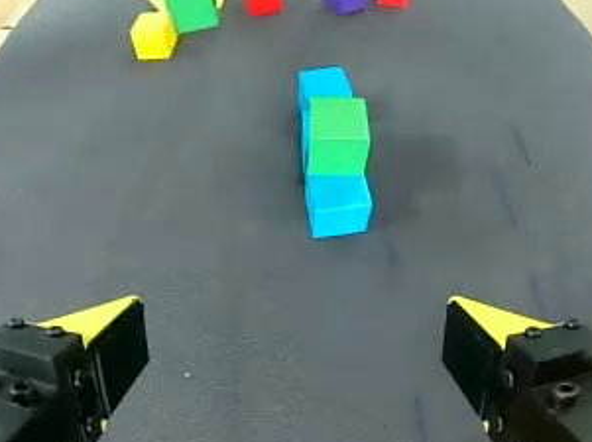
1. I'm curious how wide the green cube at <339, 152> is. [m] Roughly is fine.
A grasp on the green cube at <339, 152> requires a jaw opening of about 0.03 meters.
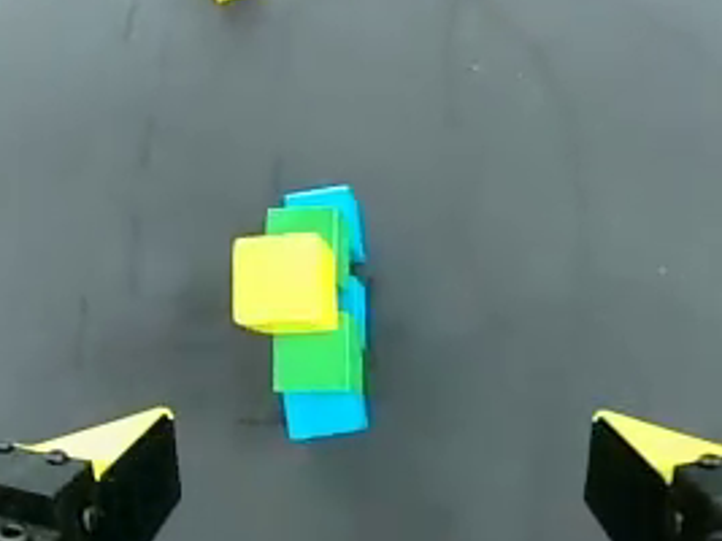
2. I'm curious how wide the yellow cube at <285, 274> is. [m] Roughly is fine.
A grasp on the yellow cube at <285, 274> requires a jaw opening of about 0.03 meters.
